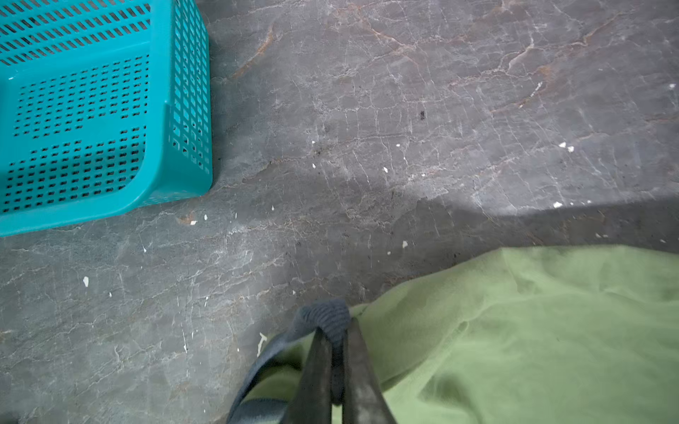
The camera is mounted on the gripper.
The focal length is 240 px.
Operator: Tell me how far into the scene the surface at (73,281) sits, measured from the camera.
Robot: 10.1 in
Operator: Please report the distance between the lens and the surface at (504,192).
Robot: 8.7 in
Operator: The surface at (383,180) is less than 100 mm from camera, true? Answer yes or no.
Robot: no
